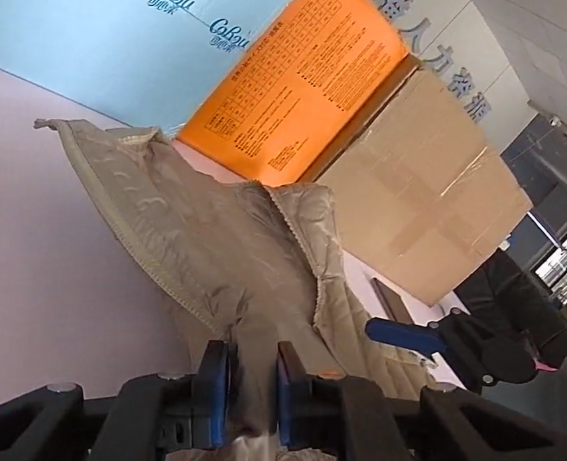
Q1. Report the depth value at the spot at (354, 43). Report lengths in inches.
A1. 24.6 inches

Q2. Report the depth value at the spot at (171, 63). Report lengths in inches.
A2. 19.6 inches

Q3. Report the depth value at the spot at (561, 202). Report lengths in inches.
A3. 233.0 inches

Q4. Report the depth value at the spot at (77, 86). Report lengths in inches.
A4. 18.0 inches

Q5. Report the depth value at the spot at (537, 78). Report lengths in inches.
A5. 202.5 inches

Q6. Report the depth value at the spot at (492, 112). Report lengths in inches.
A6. 230.1 inches

